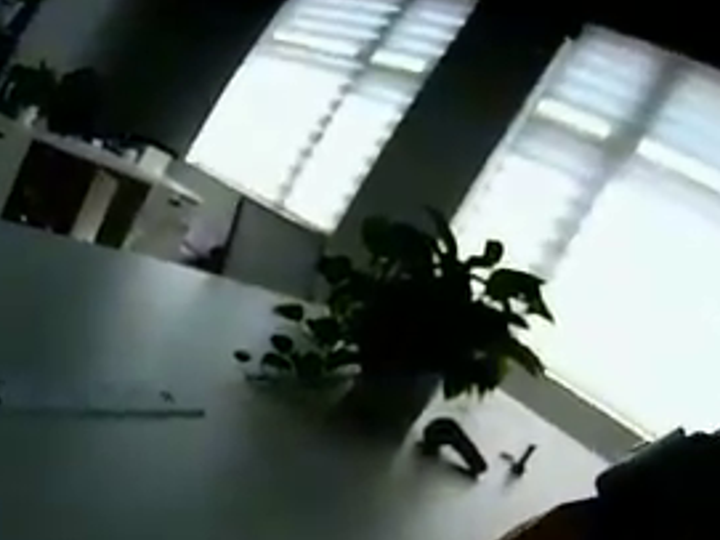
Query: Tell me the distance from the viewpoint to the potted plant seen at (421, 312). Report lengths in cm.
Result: 90.4 cm
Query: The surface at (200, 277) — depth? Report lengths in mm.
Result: 1241 mm
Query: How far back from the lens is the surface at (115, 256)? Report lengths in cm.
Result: 104.6 cm
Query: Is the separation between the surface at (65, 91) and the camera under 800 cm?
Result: yes
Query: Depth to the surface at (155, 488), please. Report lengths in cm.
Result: 41.7 cm
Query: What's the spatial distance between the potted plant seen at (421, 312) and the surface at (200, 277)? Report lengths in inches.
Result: 22.5 in
